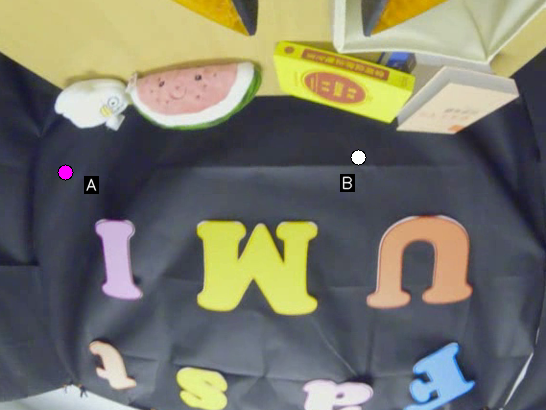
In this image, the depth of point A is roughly 96.2 cm.
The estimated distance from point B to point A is 103.2 cm.
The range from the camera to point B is 86.3 cm.
